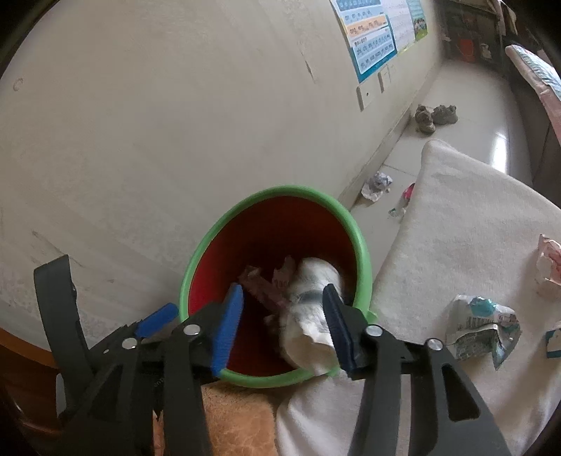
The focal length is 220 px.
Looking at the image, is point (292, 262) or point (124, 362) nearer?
point (124, 362)

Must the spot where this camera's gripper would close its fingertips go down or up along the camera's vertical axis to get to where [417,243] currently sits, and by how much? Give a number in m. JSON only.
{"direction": "up", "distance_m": 0.029}

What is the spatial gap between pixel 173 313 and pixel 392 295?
0.226 m

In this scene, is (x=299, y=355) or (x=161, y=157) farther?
(x=161, y=157)

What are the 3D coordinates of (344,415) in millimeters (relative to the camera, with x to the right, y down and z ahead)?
(62, 175, 150)

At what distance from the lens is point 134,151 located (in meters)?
0.248

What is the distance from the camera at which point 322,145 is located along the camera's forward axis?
0.522 metres

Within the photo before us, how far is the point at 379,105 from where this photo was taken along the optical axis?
622 mm

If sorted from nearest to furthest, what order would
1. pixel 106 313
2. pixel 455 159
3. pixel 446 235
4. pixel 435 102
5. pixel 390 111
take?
pixel 446 235 → pixel 455 159 → pixel 106 313 → pixel 390 111 → pixel 435 102

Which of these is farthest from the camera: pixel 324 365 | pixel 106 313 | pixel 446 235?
pixel 106 313

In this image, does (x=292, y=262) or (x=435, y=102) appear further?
(x=435, y=102)

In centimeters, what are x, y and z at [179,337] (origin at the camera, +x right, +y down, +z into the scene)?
(-3.7, 3.7, 6.6)

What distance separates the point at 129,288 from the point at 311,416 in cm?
38.1

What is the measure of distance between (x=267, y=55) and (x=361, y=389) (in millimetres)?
518

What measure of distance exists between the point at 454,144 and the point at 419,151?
206mm

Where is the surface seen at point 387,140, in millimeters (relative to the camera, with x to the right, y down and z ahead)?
(444, -402, 756)

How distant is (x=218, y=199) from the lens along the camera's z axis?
1.304 ft

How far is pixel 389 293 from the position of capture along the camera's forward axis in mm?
193

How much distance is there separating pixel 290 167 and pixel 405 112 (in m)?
0.792

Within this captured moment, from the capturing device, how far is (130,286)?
0.336 m

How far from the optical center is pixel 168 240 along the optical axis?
36.1 centimetres

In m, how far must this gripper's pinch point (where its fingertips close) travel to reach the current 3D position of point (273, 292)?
0.244

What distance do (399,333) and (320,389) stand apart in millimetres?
95

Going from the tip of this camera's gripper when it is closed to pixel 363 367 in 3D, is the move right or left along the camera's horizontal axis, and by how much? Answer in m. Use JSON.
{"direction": "right", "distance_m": 0.025}

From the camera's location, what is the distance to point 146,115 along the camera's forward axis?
233 millimetres

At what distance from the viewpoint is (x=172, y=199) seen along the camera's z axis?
0.332 m

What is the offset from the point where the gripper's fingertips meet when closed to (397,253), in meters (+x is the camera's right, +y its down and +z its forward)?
(0.124, -0.019, 0.079)
